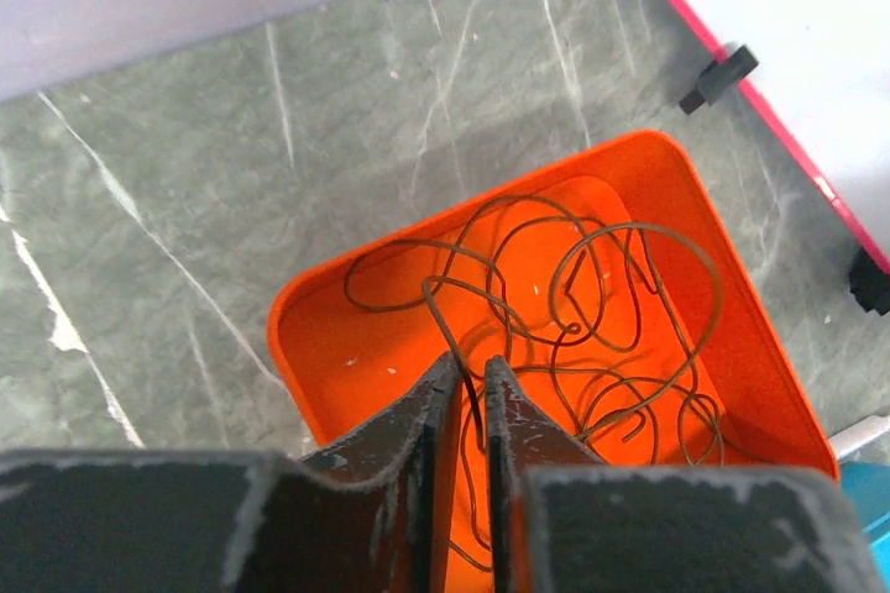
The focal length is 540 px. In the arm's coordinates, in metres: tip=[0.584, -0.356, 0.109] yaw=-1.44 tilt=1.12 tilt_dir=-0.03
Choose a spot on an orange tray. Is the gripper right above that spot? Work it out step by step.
Orange tray: at (351, 352)
Going straight down, the gripper lands at: (413, 379)
Offset right in the picture ~ -0.027 m
Offset up in the picture ~ 0.011 m
Picture right, in the arm's axes = (cos(yaw), sin(yaw)) = (cos(-1.44), sin(-1.44)) = (0.130, -0.991)
Picture up, in the arm's axes = (-sin(yaw), cos(yaw)) = (0.991, 0.130)
Move = offset right * picture right + offset up * picture up = -0.027 * (0.130, -0.991) + 0.011 * (0.991, 0.130) = (0.007, 0.028) m
New position = tip + move = (0.584, -0.356) + (0.007, 0.028) = (0.591, -0.328) m
Distance to move = sqrt(0.007**2 + 0.028**2) = 0.029 m
Lined up (within 0.02 m)? 0.029 >= 0.02, so no
